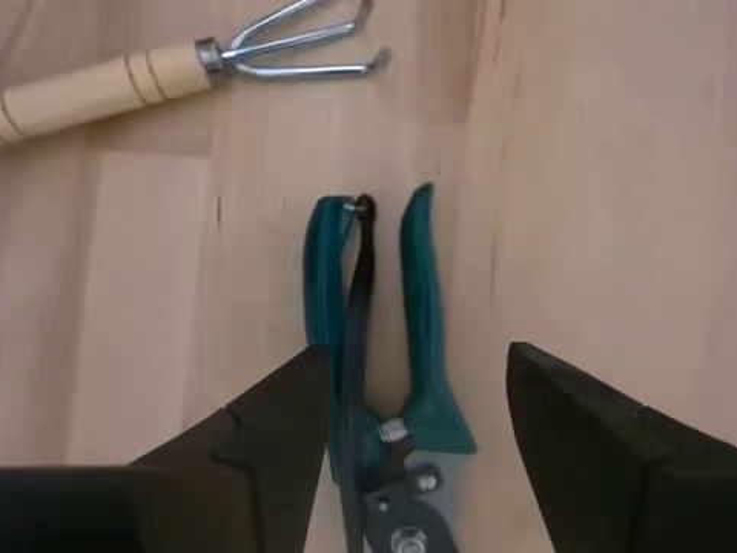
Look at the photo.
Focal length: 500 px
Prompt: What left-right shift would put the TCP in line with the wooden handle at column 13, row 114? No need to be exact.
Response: Left: 13 cm.

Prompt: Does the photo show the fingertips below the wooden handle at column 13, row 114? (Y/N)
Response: Y.

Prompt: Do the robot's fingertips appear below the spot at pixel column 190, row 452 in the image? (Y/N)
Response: N.

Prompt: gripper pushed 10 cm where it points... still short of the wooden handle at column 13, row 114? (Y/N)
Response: N.

